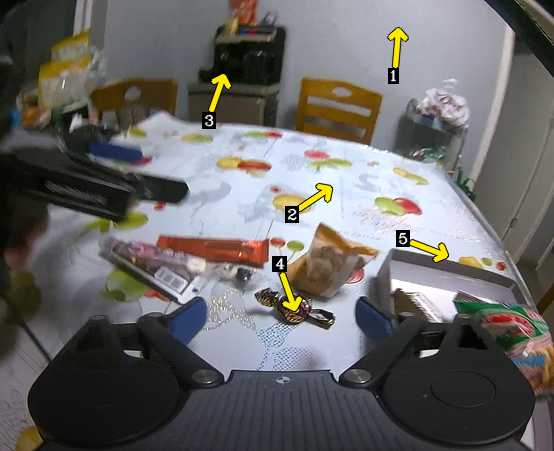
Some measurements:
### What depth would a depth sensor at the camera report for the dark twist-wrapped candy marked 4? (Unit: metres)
Close to 0.204 m.

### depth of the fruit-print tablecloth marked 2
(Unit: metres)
Maybe 0.415 m.

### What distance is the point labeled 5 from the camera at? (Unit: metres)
Roughly 0.305 m.

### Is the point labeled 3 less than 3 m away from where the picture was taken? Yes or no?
Yes.

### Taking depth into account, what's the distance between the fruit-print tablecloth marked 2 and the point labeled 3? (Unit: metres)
Roughly 1.164 m.

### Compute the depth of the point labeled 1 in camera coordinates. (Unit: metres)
The point labeled 1 sits about 0.953 m away.

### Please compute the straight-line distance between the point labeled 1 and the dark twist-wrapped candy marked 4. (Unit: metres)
My estimate is 1.529 m.

